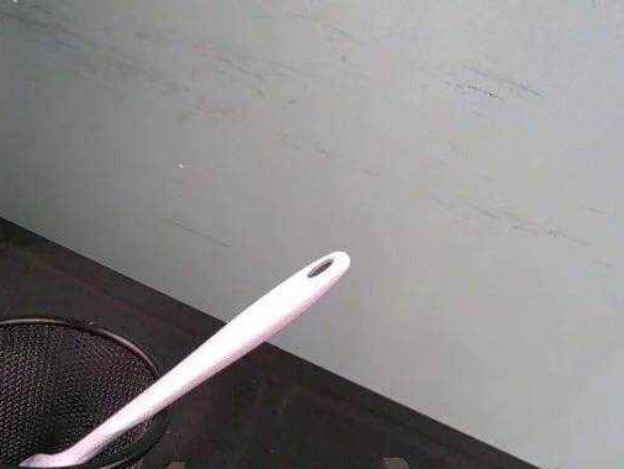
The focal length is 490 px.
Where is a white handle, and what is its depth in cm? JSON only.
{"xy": [305, 286], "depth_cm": 16.1}
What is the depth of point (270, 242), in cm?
73.2
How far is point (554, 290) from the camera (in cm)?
63.4
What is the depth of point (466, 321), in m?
0.683
